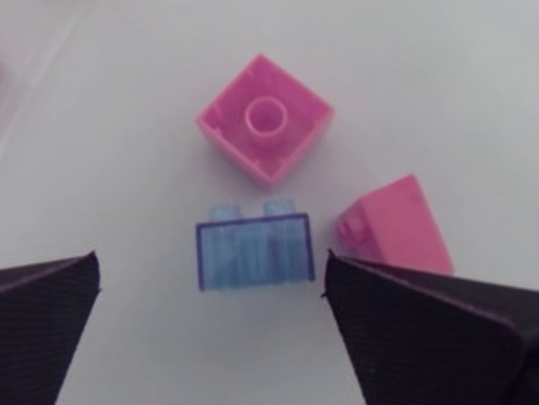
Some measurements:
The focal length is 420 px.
Grasp planning: width of the blue brick at 256,251? Reply in plain English.
Approximately 19 millimeters.
Figure out the length of the blue brick at 256,251. Reply in plain English.
I make the blue brick at 256,251 about 31 millimeters.
